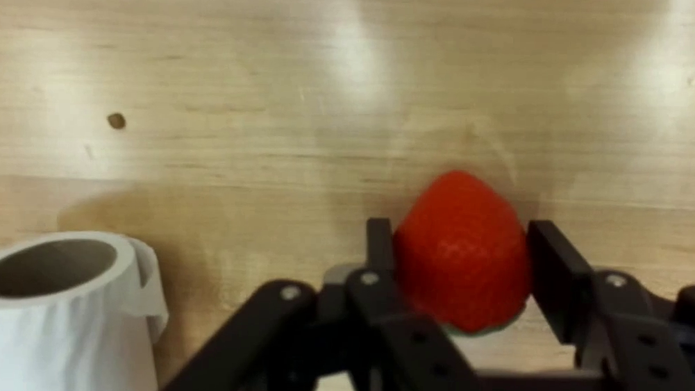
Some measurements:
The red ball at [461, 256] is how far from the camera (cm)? 13.9 cm
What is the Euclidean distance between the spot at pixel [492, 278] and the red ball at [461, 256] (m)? 0.011 m
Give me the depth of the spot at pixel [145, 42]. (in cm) 17.4 cm
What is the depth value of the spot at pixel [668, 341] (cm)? 9.2 cm
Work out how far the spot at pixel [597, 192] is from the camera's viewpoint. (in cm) 16.8 cm
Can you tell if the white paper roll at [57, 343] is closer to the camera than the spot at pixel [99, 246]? yep
